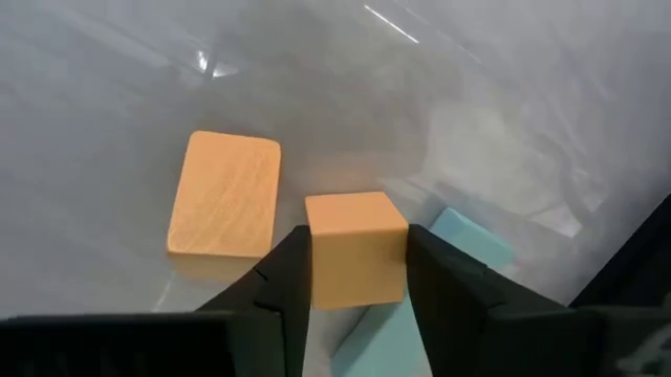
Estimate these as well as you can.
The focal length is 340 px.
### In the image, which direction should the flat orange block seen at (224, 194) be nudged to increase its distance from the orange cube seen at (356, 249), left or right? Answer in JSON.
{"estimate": "left"}

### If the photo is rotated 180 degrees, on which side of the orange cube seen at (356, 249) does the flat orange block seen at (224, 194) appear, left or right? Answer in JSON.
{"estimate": "right"}

